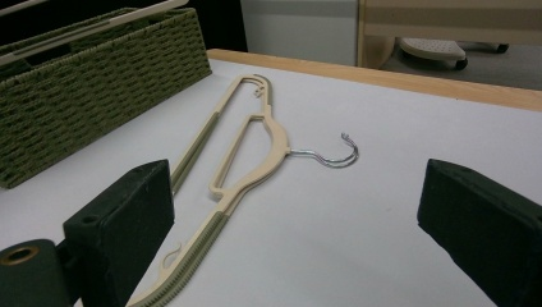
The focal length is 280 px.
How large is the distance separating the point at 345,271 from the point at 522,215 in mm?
171

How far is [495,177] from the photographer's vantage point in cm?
26.2

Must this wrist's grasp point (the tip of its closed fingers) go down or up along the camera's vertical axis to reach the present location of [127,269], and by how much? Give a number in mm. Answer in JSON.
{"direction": "down", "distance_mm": 22}

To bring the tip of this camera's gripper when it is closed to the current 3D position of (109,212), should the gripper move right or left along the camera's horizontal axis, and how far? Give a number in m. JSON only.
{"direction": "left", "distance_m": 0.046}

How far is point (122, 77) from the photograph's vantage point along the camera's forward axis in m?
0.429

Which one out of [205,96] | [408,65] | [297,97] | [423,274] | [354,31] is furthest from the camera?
[408,65]

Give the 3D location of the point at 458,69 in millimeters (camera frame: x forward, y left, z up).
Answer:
(1641, -1118, 497)

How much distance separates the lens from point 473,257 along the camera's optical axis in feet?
0.248

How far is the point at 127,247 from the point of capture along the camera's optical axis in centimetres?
6.8

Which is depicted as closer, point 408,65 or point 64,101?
point 64,101

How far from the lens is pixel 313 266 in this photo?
223 mm

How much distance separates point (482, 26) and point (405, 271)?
135.5 centimetres

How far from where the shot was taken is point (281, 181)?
0.303 meters

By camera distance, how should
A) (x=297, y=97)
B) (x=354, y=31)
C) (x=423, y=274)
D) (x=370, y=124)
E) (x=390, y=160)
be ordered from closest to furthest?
(x=423, y=274)
(x=390, y=160)
(x=370, y=124)
(x=297, y=97)
(x=354, y=31)

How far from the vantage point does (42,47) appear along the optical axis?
459 millimetres

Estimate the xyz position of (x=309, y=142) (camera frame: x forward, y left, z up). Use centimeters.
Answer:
(34.6, -4.9, 1.3)

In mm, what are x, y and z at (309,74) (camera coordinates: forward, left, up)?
(493, -70, 139)

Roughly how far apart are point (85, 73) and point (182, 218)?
269 mm

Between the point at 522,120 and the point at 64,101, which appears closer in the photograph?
the point at 522,120

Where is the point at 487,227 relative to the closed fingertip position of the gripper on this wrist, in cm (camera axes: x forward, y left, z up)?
(-4.2, -4.7, -1.2)

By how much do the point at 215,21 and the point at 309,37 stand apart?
21.08 inches

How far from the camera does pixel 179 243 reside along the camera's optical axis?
0.259 meters

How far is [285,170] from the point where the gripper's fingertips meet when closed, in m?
0.203

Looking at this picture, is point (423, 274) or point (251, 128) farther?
point (251, 128)

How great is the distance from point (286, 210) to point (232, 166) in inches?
3.78

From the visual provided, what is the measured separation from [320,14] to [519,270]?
160.7cm

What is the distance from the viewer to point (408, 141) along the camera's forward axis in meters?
0.320
